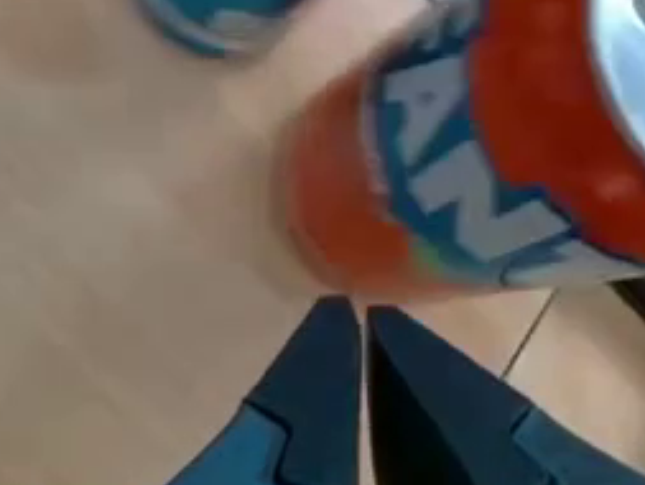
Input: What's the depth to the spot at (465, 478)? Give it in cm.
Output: ~6.5 centimetres
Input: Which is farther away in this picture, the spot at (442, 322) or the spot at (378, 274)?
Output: The spot at (442, 322)
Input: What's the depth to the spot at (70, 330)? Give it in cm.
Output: ~20.3 centimetres
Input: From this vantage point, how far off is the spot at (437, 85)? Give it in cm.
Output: ~14.6 centimetres
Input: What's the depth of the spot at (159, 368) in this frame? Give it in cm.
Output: ~21.0 centimetres
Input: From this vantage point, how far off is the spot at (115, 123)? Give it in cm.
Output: ~21.3 centimetres
